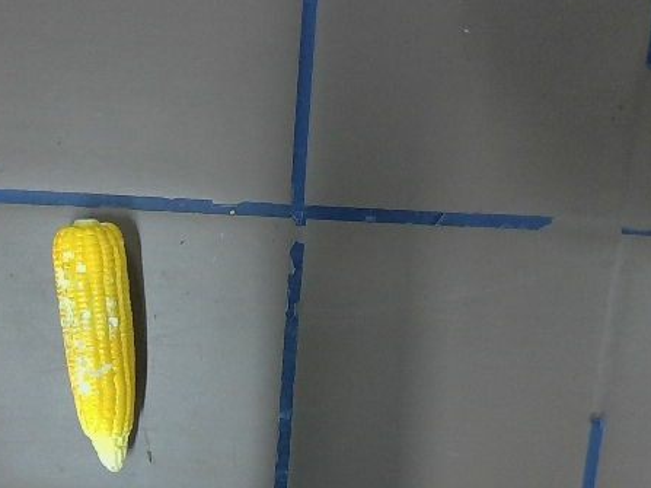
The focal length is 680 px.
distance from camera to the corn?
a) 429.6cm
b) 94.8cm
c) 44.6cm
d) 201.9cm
c)
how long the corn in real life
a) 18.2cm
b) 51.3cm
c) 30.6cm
a)
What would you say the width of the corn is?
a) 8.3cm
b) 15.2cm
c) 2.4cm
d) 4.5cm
d)
